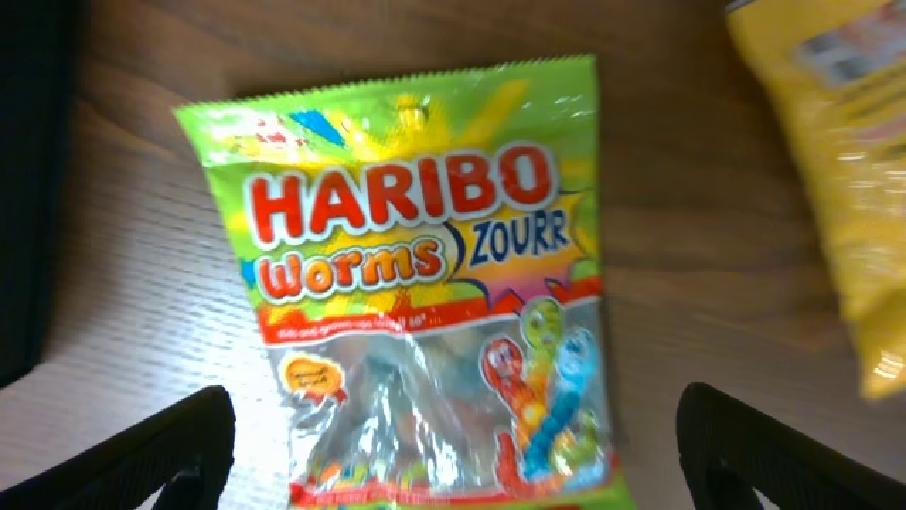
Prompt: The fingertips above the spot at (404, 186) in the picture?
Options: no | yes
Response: no

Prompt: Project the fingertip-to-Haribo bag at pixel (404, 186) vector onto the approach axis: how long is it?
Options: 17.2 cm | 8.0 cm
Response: 8.0 cm

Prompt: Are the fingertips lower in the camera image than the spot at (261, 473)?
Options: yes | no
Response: no

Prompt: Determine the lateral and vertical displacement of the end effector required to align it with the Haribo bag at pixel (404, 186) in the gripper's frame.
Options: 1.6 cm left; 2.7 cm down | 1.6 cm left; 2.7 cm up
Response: 1.6 cm left; 2.7 cm up

